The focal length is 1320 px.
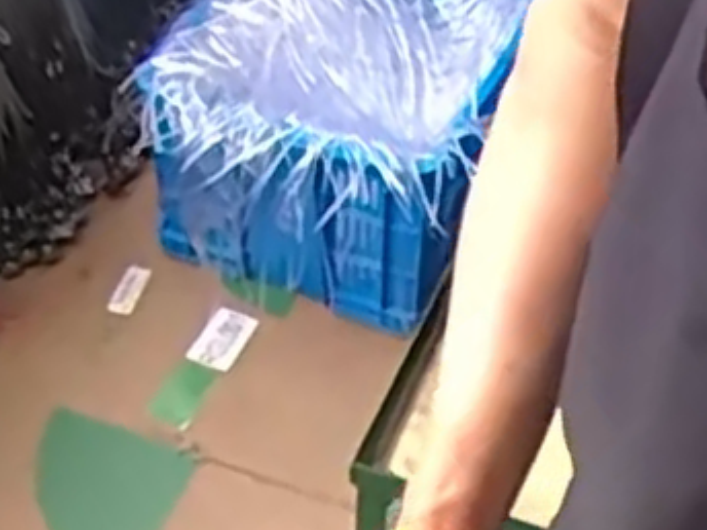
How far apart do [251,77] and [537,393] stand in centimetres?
116.2

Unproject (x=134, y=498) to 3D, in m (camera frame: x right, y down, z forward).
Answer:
(-0.278, 0.296, 1.677)

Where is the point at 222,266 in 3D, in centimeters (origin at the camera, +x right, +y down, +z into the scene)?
(-16.9, 0.1, 170.5)

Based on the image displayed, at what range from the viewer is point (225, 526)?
1.564 metres

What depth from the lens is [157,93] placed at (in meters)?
1.582

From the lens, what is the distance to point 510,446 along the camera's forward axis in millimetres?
508

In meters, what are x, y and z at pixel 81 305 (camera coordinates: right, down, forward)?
(-0.374, 0.055, 1.803)

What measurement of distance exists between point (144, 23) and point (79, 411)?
2.140ft

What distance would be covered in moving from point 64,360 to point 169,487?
0.725ft

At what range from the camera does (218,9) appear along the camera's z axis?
1671mm

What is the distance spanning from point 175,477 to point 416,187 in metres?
0.511

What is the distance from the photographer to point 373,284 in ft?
5.531

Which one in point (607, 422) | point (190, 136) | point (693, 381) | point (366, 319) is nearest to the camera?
point (693, 381)

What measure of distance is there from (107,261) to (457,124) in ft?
1.953

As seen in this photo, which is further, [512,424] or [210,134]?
[210,134]

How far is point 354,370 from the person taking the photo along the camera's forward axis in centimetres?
172.1

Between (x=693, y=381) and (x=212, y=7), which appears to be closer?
(x=693, y=381)

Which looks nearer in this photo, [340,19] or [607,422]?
[607,422]

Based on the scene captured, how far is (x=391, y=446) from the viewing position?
1.135m

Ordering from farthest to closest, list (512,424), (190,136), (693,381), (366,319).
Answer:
(366,319) > (190,136) > (512,424) > (693,381)

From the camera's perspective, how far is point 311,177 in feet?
5.041

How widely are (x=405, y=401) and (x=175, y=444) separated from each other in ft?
2.081

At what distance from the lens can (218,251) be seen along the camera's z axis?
1.656 meters
